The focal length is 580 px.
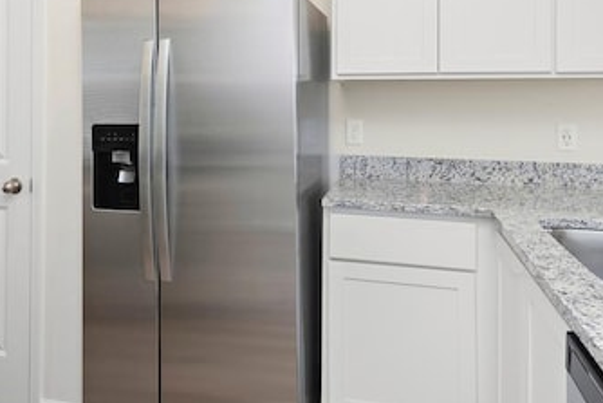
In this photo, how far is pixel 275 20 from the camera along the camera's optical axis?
2012mm

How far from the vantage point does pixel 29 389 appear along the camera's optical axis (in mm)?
2453

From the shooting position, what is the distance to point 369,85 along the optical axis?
2.83m

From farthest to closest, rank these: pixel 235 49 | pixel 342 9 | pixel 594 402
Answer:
pixel 342 9 → pixel 235 49 → pixel 594 402

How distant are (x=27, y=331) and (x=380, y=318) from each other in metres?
1.44

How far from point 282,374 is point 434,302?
61 centimetres

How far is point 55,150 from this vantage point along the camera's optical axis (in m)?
2.32

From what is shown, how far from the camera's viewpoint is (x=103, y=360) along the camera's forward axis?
232cm

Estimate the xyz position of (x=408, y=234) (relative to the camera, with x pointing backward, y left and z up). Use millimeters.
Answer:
(-2230, -390, -111)

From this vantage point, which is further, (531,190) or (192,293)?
(531,190)

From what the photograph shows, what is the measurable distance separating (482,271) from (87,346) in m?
1.54

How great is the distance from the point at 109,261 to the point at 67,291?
27 centimetres

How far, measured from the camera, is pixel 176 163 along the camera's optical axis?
2137 mm

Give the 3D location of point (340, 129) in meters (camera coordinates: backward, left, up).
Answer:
(-2.88, -0.19, 0.36)

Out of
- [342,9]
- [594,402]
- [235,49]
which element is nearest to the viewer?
[594,402]

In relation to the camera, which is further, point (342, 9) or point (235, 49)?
point (342, 9)

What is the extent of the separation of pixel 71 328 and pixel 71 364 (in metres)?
0.15

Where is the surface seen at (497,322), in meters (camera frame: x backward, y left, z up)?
(-2.17, -0.67, -0.41)

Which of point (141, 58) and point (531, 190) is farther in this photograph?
point (531, 190)

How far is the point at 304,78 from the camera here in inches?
85.9

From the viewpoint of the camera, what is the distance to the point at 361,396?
2353mm

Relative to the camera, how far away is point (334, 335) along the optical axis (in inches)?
92.5

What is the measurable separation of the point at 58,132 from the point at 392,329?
5.04ft
